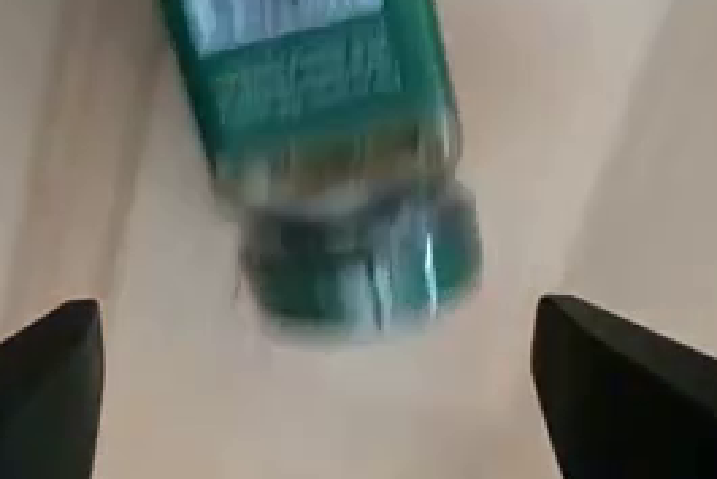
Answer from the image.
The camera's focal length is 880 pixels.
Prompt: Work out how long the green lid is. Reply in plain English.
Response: 1.6 inches, roughly.

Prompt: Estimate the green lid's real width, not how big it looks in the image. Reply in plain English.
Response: About 0.9 inches, judging by the image.

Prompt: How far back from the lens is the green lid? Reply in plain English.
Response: Close to 5.8 inches.

